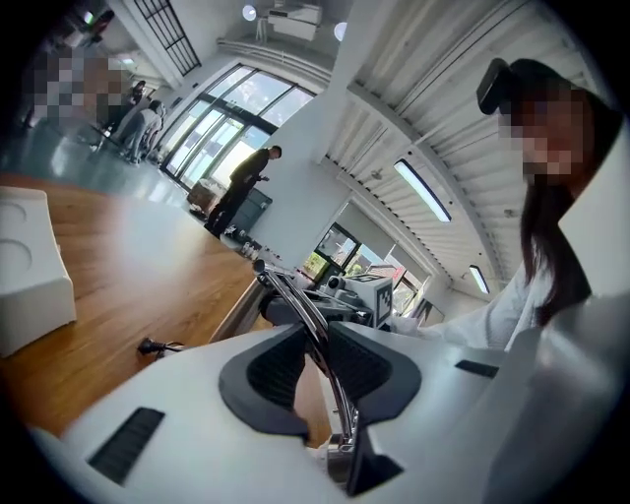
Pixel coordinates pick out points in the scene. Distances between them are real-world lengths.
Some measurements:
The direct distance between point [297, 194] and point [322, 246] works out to 140 cm.
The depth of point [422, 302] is 386 cm.
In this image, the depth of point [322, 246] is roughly 375 cm.
